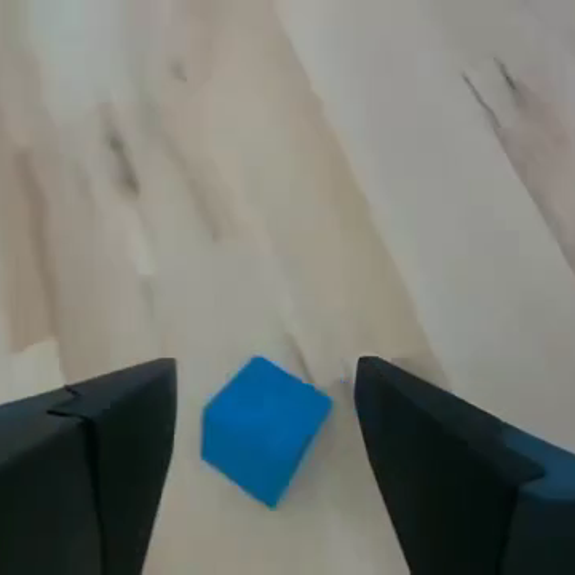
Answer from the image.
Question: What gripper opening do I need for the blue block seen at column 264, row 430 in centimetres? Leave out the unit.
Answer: 3.4

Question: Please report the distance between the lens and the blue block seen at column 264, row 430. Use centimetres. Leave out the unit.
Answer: 15.7

